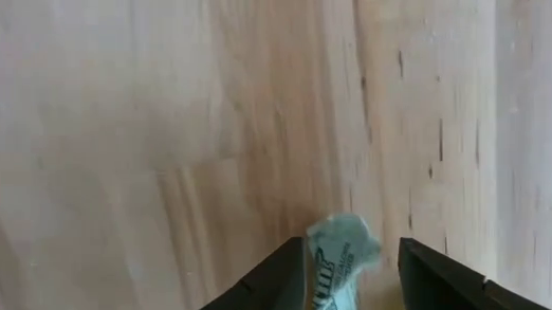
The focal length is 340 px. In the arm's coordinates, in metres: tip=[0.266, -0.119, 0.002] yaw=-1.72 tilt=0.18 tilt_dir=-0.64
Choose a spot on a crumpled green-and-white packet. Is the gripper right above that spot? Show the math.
Crumpled green-and-white packet: at (334, 277)
Spot straight below the gripper: (352, 241)
Error right in the picture: about -0.006 m
Error up in the picture: about -0.012 m
Picture right, in the arm's axes = (cos(yaw), sin(yaw)) = (cos(-1.72), sin(-1.72)) = (-0.149, -0.989)
Picture up, in the arm's axes = (-sin(yaw), cos(yaw)) = (0.989, -0.149)
Move = error right * picture right + error up * picture up = -0.006 * (-0.149, -0.989) + (-0.012) * (0.989, -0.149) = (-0.011, 0.008) m
Goal = tip + move = (0.266, -0.119) + (-0.011, 0.008) = (0.255, -0.111) m
Length of the move = sqrt((-0.011)^2 + 0.008^2) = 0.014 m
Lined up (within 0.02 m)? 0.014 < 0.02, so yes
